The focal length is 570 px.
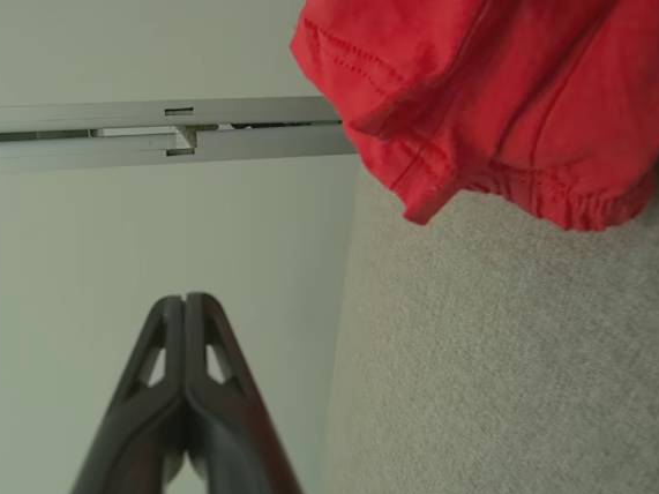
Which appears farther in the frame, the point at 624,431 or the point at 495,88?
the point at 624,431

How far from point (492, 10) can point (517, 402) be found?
0.143 meters

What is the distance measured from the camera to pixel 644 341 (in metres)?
0.177

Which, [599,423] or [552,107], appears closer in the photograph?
[552,107]

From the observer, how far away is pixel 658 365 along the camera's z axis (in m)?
0.173

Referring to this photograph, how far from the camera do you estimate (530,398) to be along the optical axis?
0.219m

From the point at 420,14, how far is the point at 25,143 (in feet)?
1.412

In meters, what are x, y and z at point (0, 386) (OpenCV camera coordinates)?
(-0.351, 0.153, 0.551)

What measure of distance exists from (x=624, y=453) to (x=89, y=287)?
18.71 inches

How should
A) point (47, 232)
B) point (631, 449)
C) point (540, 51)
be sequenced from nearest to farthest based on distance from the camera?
point (540, 51), point (631, 449), point (47, 232)

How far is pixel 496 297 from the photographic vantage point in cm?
23.6

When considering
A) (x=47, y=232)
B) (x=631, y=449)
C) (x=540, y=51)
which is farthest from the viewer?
(x=47, y=232)

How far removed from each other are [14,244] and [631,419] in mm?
494

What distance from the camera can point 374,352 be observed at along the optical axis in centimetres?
35.5

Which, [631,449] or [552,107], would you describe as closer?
[552,107]

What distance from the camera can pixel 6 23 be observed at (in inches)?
17.68

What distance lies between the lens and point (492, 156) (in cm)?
15.3

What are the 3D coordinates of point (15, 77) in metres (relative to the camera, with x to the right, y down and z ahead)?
(-0.271, -0.152, 0.456)

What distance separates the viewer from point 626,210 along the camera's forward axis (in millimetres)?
156

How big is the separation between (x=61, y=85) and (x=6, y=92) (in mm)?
49

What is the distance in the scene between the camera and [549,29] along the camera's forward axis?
13.2cm

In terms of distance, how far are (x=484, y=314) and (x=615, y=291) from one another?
0.063 m

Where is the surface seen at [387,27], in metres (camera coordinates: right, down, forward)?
(0.013, -0.054, 0.149)
